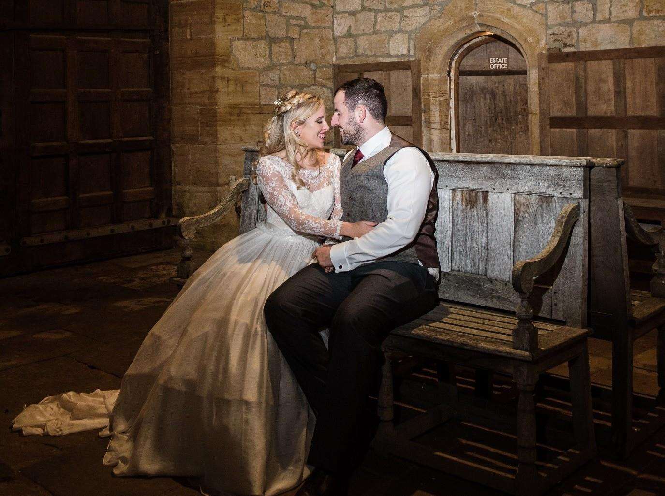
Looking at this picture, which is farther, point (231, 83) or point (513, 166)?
point (231, 83)

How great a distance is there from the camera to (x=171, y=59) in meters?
7.44

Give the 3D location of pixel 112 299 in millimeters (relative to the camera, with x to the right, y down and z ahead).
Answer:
(-1550, 363, 5762)

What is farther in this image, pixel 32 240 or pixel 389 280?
pixel 32 240

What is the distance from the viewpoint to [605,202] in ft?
10.5

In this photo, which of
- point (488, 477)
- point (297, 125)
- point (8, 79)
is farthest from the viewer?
point (8, 79)

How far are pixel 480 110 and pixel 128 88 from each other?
10.5 ft

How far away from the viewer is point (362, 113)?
3.38 m

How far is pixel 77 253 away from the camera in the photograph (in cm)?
702

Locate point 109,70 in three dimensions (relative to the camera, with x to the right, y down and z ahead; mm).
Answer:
(-1923, -1533, 7055)

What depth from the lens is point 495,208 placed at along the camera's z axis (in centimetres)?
346

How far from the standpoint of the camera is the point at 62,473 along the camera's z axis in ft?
10.2

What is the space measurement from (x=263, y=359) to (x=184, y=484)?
1.77 feet

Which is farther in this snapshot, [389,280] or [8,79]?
[8,79]

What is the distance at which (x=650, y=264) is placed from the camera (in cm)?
618

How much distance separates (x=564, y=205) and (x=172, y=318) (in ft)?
5.57

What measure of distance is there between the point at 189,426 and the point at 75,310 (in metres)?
2.65

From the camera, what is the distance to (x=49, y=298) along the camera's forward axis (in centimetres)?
582

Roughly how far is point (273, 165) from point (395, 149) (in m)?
0.65

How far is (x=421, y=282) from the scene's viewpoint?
3275 mm

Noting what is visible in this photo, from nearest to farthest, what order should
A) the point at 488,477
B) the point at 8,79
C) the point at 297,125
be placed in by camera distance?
the point at 488,477 < the point at 297,125 < the point at 8,79

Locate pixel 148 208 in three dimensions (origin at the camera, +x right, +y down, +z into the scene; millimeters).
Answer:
(-1698, -369, 7559)

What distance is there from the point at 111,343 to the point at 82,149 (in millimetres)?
2748
